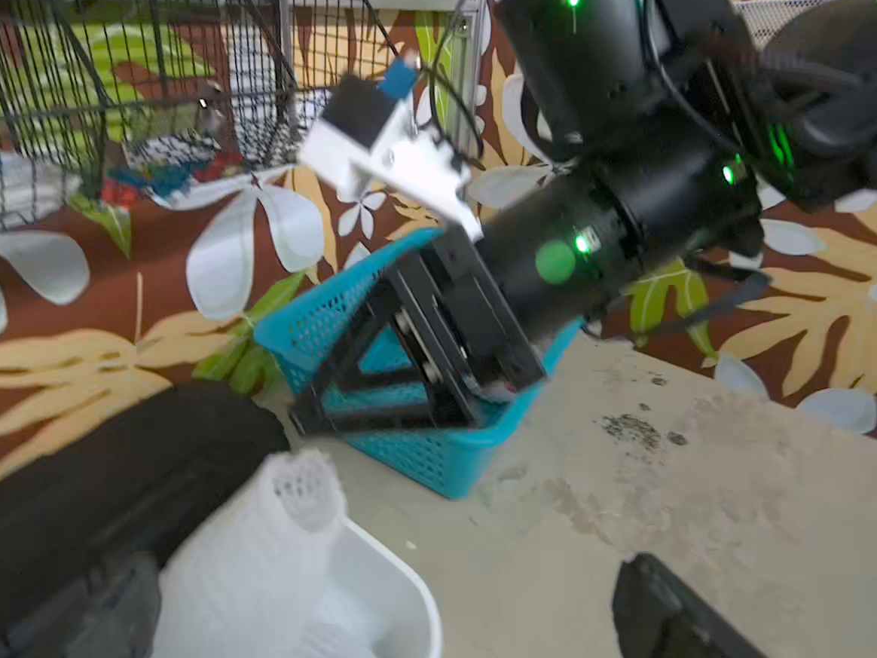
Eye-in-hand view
> Quick sanity check: is the teal basket at (443, 458) closer than 700 millimeters to the end effector tips? Answer yes or no.
Yes.
